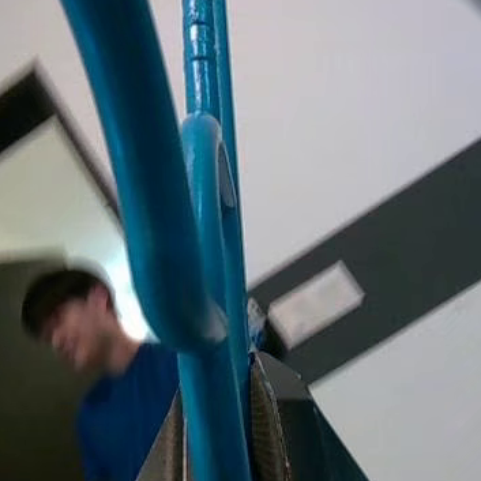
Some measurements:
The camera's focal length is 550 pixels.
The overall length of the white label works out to 6.5 in.
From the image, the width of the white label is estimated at 3.5 in.
